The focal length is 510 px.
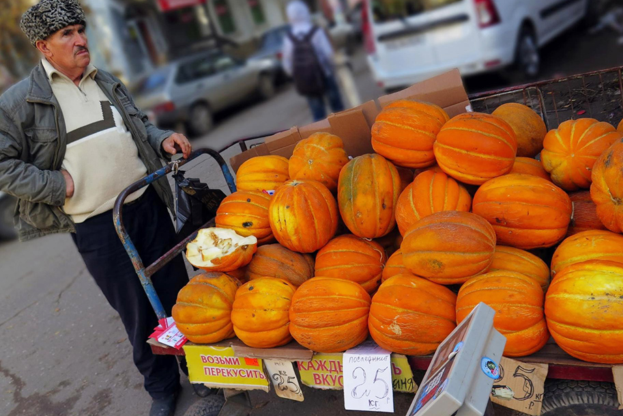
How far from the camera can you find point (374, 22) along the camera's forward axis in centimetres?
819

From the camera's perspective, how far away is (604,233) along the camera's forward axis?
2.11 meters

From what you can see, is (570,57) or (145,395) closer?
(145,395)

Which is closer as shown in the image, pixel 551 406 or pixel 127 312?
pixel 551 406

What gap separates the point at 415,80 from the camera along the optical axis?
794 cm

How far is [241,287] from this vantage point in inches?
96.6

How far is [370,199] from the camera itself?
253 centimetres

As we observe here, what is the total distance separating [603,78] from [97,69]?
9.51 feet

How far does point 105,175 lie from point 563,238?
241cm

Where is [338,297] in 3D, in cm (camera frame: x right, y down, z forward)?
(12, 39, 223)

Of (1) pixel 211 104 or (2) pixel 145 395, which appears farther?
(1) pixel 211 104

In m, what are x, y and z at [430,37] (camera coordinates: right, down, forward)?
(1.73, -2.47, 7.45)

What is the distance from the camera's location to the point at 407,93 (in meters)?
3.05

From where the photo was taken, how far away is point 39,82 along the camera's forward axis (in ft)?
9.03

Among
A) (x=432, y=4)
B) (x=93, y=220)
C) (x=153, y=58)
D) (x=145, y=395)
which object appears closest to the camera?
(x=93, y=220)

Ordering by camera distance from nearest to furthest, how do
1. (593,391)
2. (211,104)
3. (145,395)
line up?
(593,391)
(145,395)
(211,104)

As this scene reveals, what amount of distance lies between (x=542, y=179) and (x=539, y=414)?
1.00 meters

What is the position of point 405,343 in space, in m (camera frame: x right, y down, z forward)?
(0.37, 0.54, 2.05)

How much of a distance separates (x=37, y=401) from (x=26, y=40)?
57.7 feet

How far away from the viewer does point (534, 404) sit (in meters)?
1.91

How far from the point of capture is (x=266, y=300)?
92.0 inches

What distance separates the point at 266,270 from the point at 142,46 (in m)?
24.4

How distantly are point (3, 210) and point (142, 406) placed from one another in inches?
241
